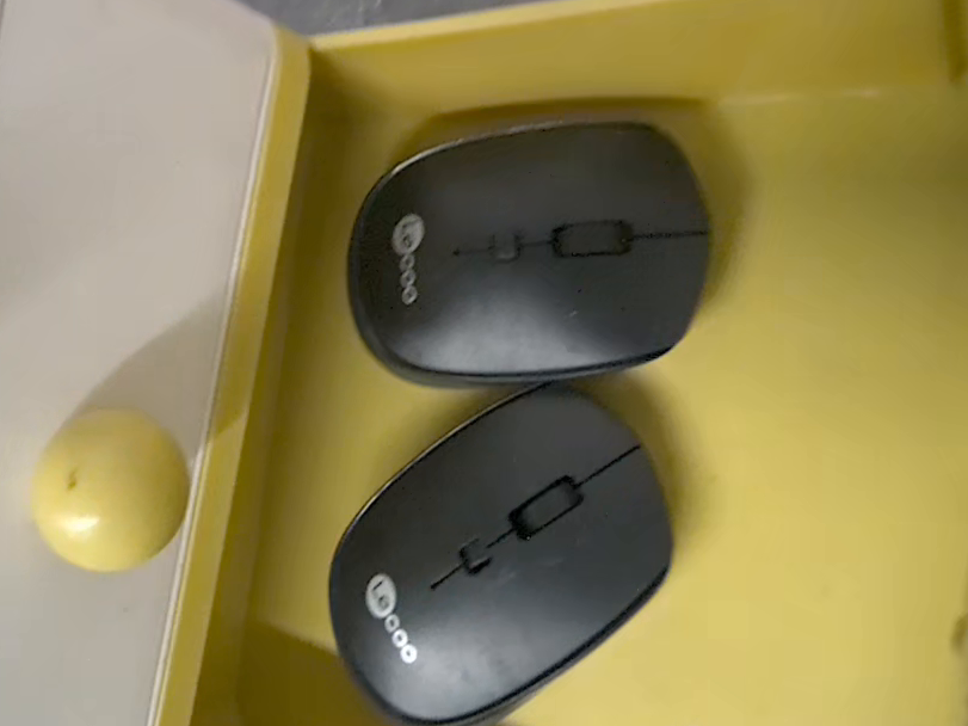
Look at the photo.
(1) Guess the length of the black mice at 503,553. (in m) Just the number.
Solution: 0.086
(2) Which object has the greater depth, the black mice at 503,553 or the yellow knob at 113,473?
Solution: black mice
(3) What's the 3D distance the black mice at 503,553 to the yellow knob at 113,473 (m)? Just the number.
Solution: 0.087
